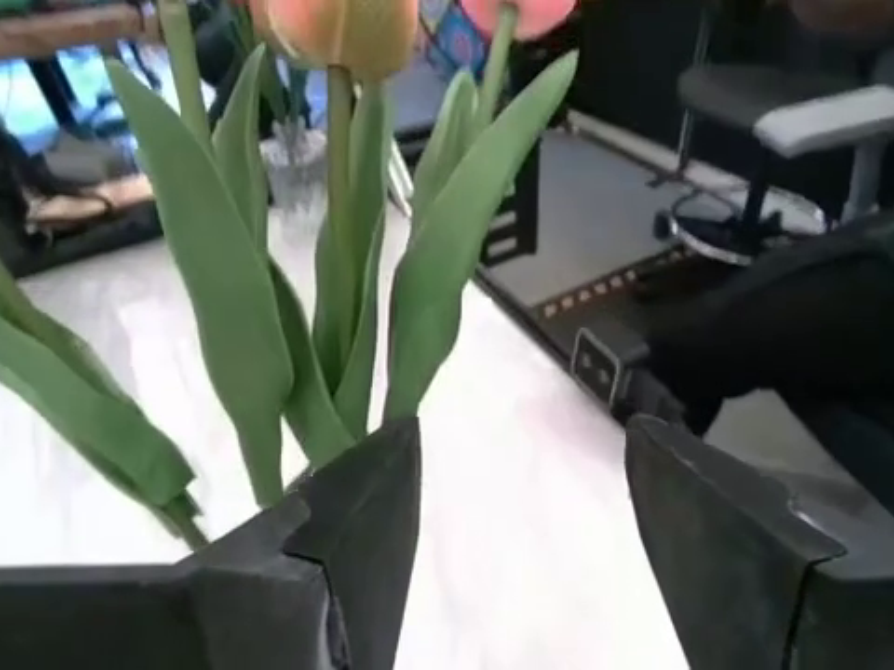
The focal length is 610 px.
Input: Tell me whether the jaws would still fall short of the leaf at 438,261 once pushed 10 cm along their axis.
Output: No
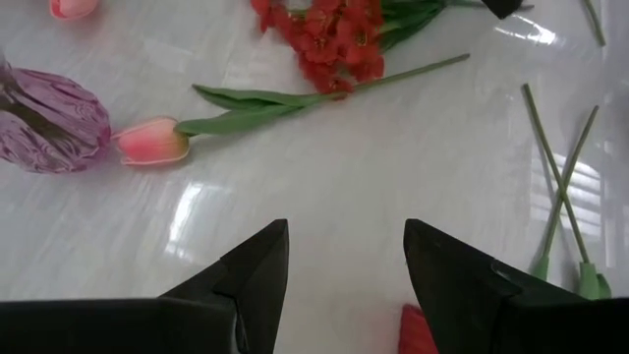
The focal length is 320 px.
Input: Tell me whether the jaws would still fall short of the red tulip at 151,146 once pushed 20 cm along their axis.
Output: No
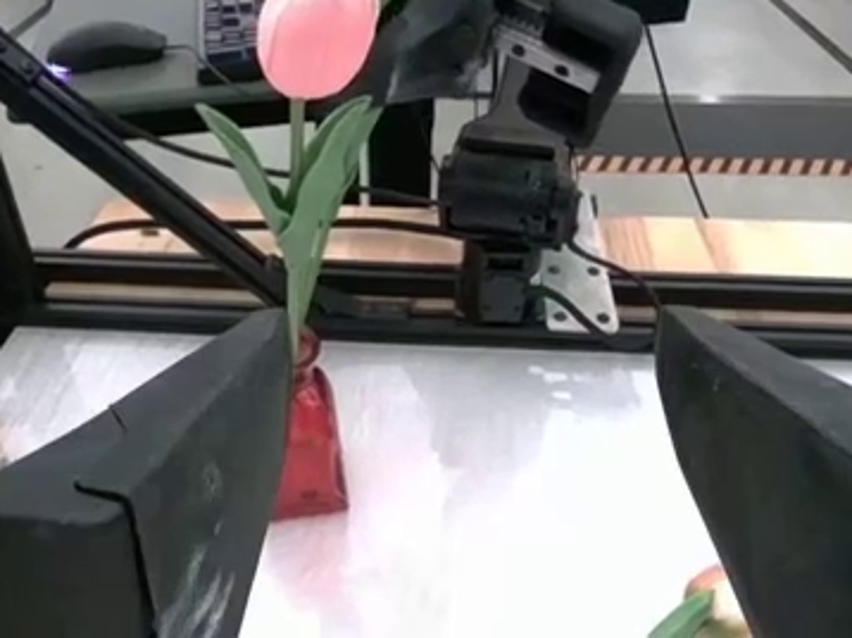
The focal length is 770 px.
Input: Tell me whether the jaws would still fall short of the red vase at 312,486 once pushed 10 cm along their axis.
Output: Yes
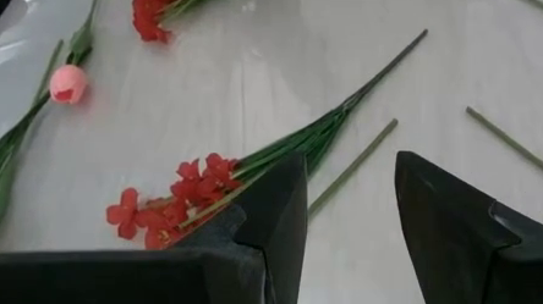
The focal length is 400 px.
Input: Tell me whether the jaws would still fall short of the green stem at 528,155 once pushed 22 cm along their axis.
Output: No
